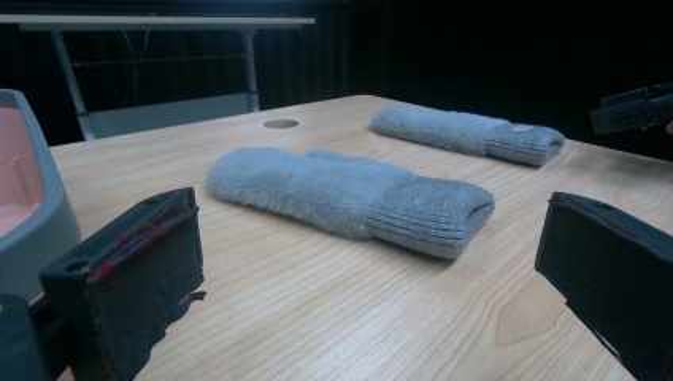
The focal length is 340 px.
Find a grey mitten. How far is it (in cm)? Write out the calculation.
Location: (470, 134)
Opposite edges: (374, 117), (557, 149)
Size in pixels = √((557 - 374)² + (149 - 117)²) = 186 px
True size ≈ 21.0 cm
Depth = focal length · true size / size in pixels = 340 · 21.0 / 186 = 38.4 cm
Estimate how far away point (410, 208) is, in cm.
21.3
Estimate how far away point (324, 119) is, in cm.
51.7
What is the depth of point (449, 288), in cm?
19.1
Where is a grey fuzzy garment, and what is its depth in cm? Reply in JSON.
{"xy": [356, 196], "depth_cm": 23.4}
